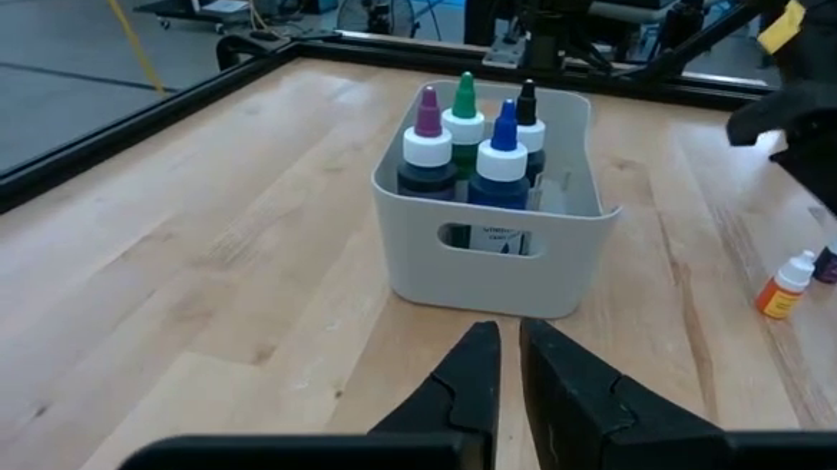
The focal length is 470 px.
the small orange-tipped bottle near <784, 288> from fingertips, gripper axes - Right: 19.4 centimeters / down: 6.7 centimeters / forward: 17.0 centimeters.
